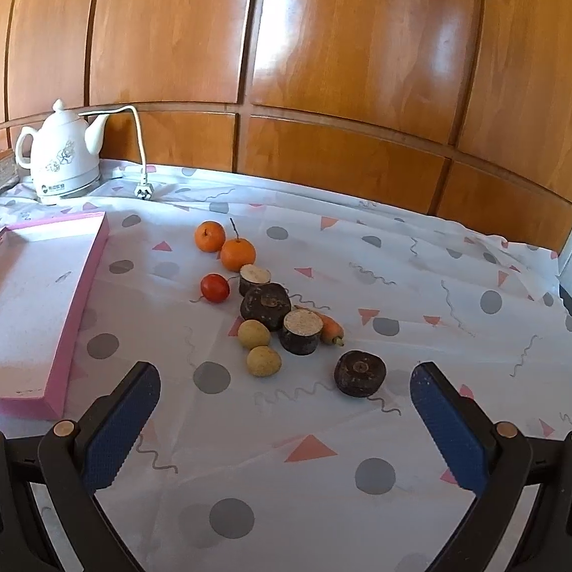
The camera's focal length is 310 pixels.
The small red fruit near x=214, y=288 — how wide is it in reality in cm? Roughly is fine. Roughly 3 centimeters.
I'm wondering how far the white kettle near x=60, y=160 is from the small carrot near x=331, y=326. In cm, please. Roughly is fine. 53 centimeters
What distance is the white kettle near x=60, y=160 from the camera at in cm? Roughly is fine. Roughly 41 centimeters.
